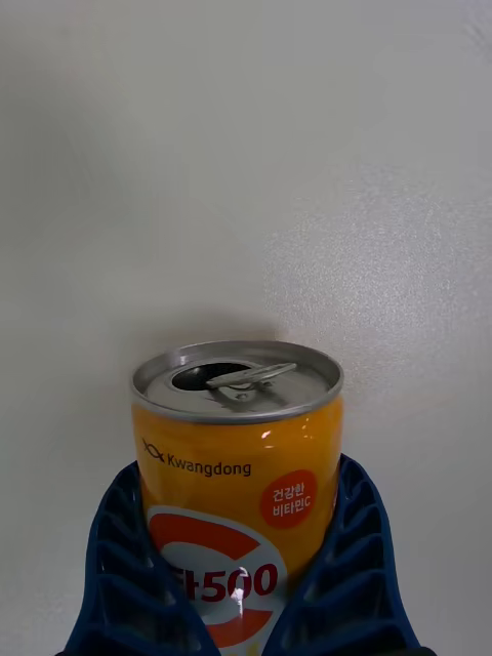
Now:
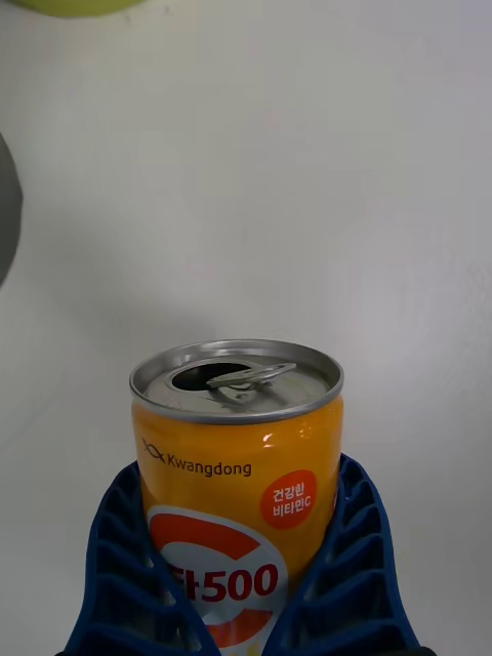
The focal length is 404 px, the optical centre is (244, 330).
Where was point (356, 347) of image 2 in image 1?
[359, 332]
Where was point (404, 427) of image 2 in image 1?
[416, 450]
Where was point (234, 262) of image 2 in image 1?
[176, 182]
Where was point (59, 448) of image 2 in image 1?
out of view
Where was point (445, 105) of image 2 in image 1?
out of view
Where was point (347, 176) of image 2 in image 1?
[376, 45]
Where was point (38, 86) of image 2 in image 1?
out of view
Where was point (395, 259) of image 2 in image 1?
[435, 197]
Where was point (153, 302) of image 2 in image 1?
[41, 241]
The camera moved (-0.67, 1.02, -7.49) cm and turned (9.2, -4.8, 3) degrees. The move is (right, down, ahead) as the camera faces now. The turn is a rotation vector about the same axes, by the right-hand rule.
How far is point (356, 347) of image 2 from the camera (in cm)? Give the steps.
Match in image 1: (359, 332)
Lens distortion: small
Without the rotation = (359, 332) rotated by (-9.2, 4.8, -3) degrees = (400, 391)
Disparity in x = 400 - 356 = 44 px
Pixels from centre = 400 - 244 = 156 px
Depth = (focal length × move right - pixels from centre × move ahead) / disparity = (404 × (-0.67) - 156 × (-7.49)) / 44 = (-270.68 - (-1168.44)) / 44 = 897.76 / 44 = 20.4 cm
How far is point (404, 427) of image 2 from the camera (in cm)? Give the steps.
Match in image 1: (416, 450)
Lens distortion: small
Without the rotation = (416, 450) rotated by (-9.2, 4.8, -3) degrees = (479, 520)
Disparity in y = 520 - 427 = 93 px
Pixels from centre = 520 - 330 = 190 px
Depth = (focal length × move down - pixels from centre × move ahead) / disparity = (404 × 1.02 - 190 × (-7.49)) / 93 = (412.08 - (-1423.1)) / 93 = 1835.18 / 93 = 19.7 cm
